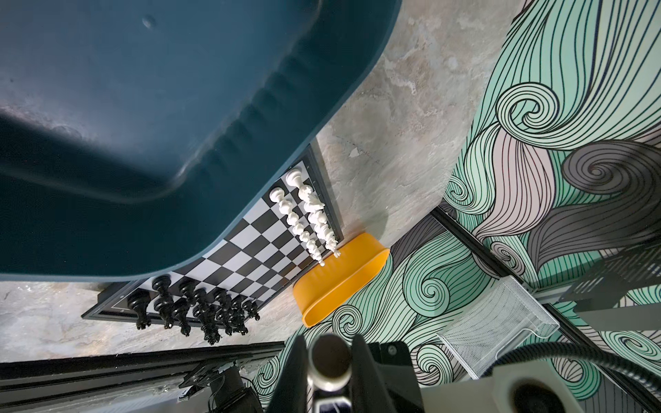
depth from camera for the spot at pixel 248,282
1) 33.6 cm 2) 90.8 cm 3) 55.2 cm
1)
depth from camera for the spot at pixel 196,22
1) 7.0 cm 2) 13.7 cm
2)
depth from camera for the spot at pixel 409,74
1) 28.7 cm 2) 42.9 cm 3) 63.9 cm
1)
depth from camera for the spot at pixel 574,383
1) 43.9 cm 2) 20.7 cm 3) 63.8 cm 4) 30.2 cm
3)
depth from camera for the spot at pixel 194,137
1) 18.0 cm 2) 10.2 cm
1)
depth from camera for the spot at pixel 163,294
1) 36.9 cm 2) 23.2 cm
2)
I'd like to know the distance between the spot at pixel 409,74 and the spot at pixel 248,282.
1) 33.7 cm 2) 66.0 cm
1)
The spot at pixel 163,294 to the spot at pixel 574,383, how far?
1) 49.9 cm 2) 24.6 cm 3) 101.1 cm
3)
